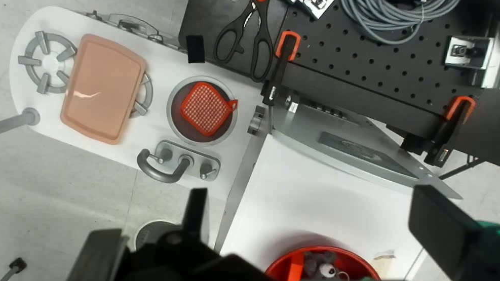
Would pulling the grey faucet to the right bring it closer to the centre of the photo?
A) yes
B) no
A
To shove the grey faucet toward the middle of the image, which side of it do you press on, right or left?
A) right
B) left
B
Which side border of the image, left or right, has less space between it and the pink tray at column 103, row 88?
A) right
B) left
B
